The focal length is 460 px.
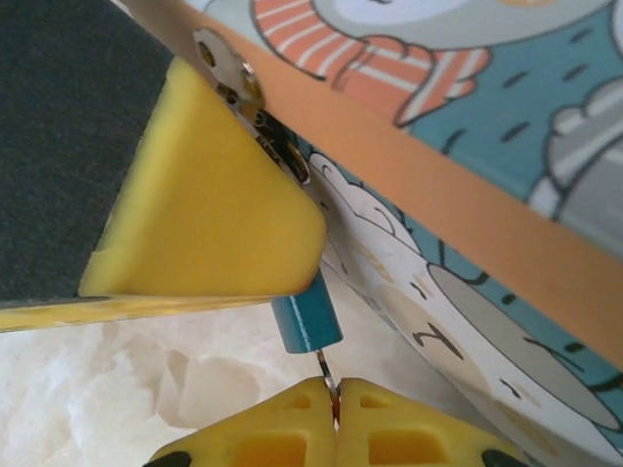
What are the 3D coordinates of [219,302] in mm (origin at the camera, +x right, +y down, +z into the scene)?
(-16, 12, 82)

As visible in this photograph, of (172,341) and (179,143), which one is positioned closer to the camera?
(179,143)

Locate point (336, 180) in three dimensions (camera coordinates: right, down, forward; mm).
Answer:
(4, -9, 80)

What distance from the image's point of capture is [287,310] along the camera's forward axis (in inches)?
3.45

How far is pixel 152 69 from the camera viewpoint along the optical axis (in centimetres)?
6.3

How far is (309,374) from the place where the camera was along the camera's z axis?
13.7cm

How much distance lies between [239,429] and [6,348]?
0.543 feet

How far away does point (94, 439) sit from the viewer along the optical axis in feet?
0.51

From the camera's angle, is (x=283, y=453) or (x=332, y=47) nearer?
(x=332, y=47)

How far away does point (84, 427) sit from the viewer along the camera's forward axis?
158 millimetres

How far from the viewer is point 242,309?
0.514ft

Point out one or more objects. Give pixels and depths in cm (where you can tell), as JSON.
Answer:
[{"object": "thin metal key", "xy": [327, 370]}, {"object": "small blue-teal padlock", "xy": [307, 317], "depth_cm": 8.8}, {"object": "orange-and-blue cartoon tin", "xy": [516, 123]}]

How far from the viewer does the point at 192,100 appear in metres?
0.06

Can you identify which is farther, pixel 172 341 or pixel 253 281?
pixel 172 341

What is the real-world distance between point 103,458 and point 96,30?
0.456 ft

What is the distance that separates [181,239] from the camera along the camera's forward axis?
64 millimetres

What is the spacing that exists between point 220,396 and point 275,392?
0.02 metres

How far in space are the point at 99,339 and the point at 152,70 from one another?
14.0 cm
